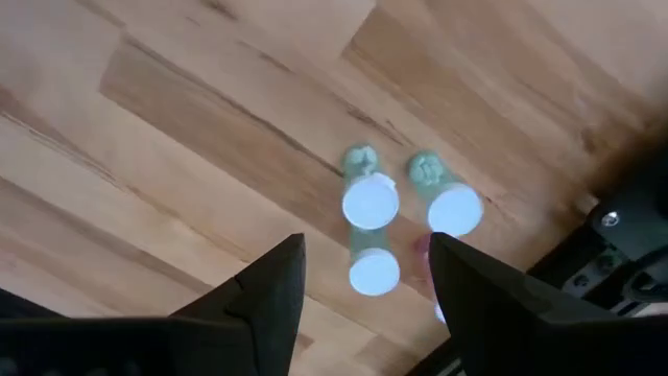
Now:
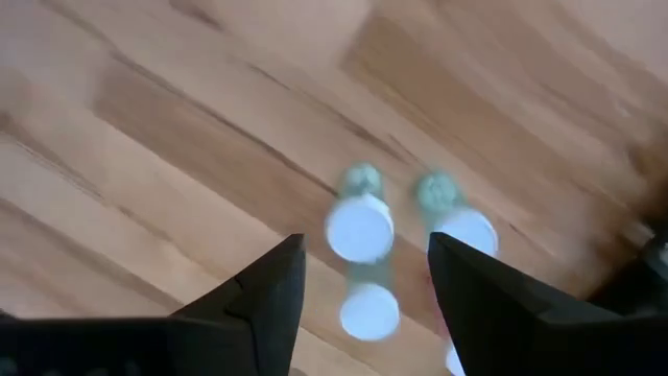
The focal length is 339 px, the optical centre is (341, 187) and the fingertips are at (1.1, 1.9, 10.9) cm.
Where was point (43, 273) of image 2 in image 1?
[48, 251]
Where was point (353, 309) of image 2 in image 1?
[362, 269]
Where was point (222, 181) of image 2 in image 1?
[232, 161]
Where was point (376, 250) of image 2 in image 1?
[385, 219]
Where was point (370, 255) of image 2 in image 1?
[379, 224]
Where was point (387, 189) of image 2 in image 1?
[383, 166]
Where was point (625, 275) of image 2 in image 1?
[575, 237]
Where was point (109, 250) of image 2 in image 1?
[116, 227]
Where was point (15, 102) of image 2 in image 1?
[18, 81]
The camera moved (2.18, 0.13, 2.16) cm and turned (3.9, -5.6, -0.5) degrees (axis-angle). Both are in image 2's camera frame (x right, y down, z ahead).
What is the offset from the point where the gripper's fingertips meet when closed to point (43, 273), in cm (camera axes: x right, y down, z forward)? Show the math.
Same point in image 1: (48, 251)
Lens distortion: small
Without the rotation = (48, 251) rotated by (-3.9, 5.6, 0.5) degrees = (97, 267)
Shift in x = 97 − 43 = 54 px
Pixels from centre = 97 − 341 = -244 px
Depth = (focal length × move right − pixels from centre × move ahead) ÷ shift = (339 × 2.18 − (-244) × 2.16) ÷ 54 = (739.02 − (-527.04)) ÷ 54 = 1266.06 ÷ 54 = 23.4 cm
Right of the camera ≈ -20.9 cm
Down from the camera ≈ 6.1 cm
Offset = (right, down, depth) − fingertips = (-20.9, 6.1, 23.4) − (1.1, 1.9, 10.9) = (-22.0, 4.2, 12.5) cm
If I closed now, would that point be between the fingertips? no
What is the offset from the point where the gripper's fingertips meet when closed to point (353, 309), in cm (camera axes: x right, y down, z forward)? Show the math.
Same point in image 1: (362, 269)
Lens distortion: small
Without the rotation = (362, 269) rotated by (-3.9, 5.6, 0.5) degrees = (395, 295)
Shift in x = 395 − 353 = 42 px
Pixels from centre = 395 − 341 = 54 px
Depth = (focal length × move right − pixels from centre × move ahead) ÷ shift = (339 × 2.18 − 54 × 2.16) ÷ 42 = (739.02 − 116.64) ÷ 42 = 622.38 ÷ 42 = 14.8 cm
Right of the camera = (x − centre x) × depth ÷ focal length = (353 − 341) × 14.8 ÷ 339 = 0.5 cm
Down from the camera = (y − centre y) × depth ÷ focal length = (309 − 187) × 14.8 ÷ 339 = 5.3 cm
Offset = (right, down, depth) − fingertips = (0.5, 5.3, 14.8) − (1.1, 1.9, 10.9) = (-0.6, 3.4, 3.9) cm
If I closed now, would that point be between the fingertips? no
